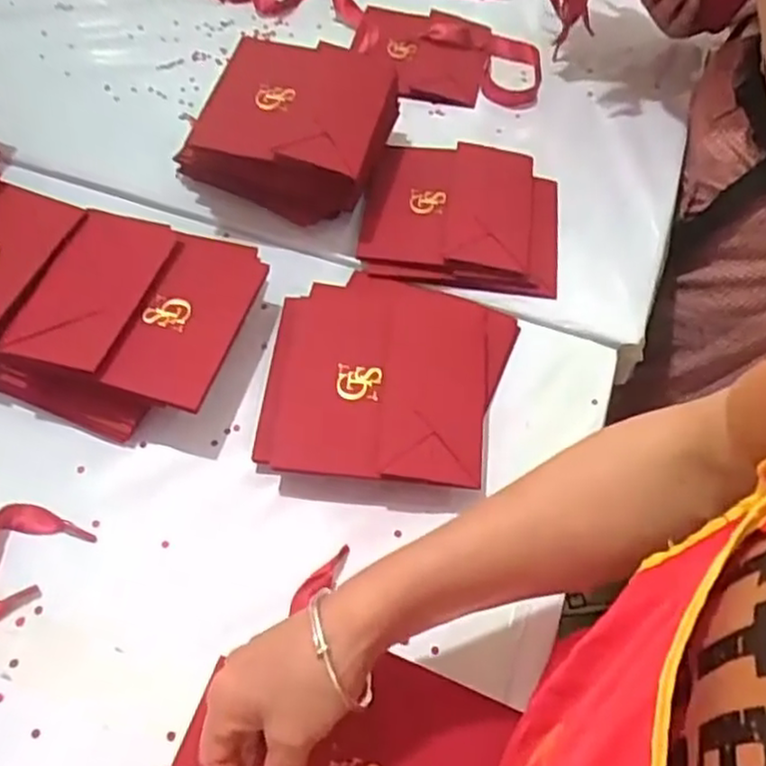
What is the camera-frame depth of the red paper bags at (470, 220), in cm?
61.0
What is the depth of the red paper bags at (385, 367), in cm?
52.0
